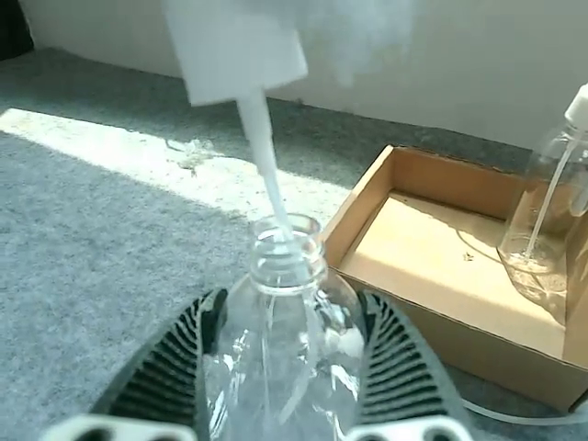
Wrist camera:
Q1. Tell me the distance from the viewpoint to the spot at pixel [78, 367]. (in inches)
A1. It's about 9 inches away.

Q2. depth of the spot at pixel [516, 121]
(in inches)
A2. Roughly 16 inches from the viewpoint.

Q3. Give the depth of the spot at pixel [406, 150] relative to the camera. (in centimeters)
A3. Looks like 34 centimeters.

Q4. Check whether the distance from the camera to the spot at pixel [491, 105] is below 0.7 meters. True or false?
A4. True

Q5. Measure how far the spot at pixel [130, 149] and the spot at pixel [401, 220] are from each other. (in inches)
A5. roughly 11 inches

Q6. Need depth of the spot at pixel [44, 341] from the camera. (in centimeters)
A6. 24 centimeters or so.

